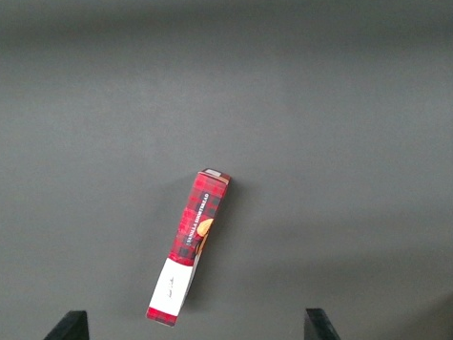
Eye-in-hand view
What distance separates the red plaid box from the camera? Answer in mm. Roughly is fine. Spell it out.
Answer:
four hundred eighty-three millimetres
